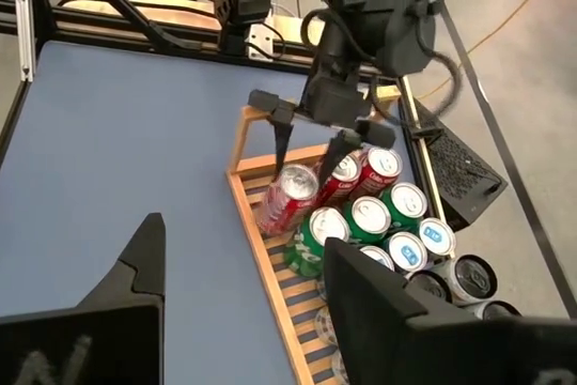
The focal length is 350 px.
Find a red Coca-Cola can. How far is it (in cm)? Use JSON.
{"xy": [380, 159], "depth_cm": 51.3}
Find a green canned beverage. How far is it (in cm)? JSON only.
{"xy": [402, 197], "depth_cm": 48.8}
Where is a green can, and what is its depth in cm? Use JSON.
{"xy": [324, 225], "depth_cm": 44.4}
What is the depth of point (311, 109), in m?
0.40
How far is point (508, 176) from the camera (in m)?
1.88
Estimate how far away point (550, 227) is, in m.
1.79
